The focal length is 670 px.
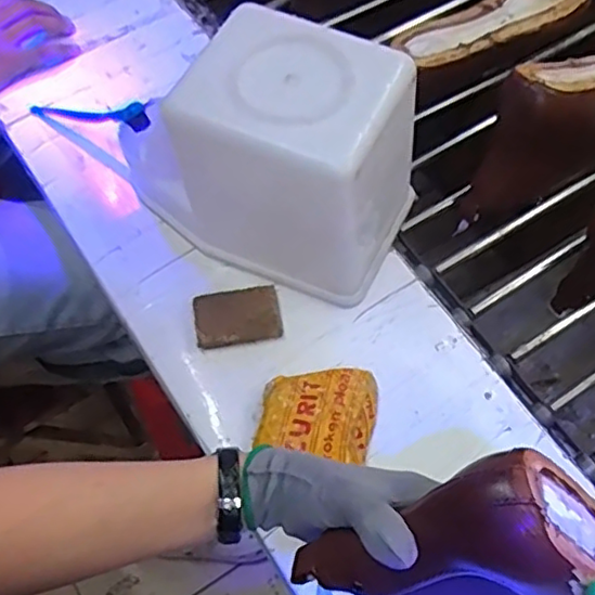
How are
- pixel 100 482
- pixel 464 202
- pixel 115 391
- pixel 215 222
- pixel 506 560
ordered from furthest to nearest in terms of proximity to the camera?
pixel 115 391
pixel 464 202
pixel 215 222
pixel 100 482
pixel 506 560

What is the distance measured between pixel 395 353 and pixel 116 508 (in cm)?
26.9

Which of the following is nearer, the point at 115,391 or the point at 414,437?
the point at 414,437

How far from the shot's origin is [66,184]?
27.12 inches

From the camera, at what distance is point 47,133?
0.716m

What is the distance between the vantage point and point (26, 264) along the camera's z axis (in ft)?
2.431

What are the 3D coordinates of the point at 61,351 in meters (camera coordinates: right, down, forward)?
(-0.263, 0.067, 0.811)

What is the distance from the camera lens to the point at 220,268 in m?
0.617

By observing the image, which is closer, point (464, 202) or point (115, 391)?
point (464, 202)

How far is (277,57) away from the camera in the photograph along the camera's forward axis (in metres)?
0.516

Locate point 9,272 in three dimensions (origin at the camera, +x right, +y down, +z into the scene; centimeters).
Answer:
(-28.3, -1.9, 73.4)

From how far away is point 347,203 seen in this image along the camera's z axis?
48.2 cm

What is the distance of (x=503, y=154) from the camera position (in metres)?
0.646

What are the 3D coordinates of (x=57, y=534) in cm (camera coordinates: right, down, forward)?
(-12.5, 12.8, 36.7)

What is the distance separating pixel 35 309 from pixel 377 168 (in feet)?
1.364

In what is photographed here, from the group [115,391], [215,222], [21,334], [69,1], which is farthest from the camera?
[115,391]

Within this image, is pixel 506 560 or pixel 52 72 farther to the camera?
pixel 52 72

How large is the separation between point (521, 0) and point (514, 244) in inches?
10.88

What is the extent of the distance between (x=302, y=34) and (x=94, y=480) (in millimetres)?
347

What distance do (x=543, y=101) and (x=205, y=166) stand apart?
1.019 ft

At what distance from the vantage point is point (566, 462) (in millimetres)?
498

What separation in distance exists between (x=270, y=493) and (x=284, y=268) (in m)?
0.250

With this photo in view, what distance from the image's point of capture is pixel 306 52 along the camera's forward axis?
518 mm
